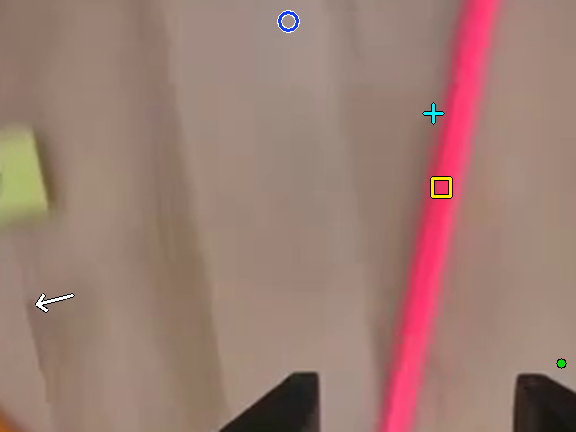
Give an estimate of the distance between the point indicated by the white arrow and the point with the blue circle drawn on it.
10.0 cm.

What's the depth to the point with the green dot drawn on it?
18.3 cm.

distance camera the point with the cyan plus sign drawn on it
18.2 cm.

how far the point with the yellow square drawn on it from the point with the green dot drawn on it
5.6 cm.

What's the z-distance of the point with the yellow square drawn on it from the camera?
18.3 cm.

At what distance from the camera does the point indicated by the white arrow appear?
20.2 cm.

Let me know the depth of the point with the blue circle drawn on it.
18.5 cm.

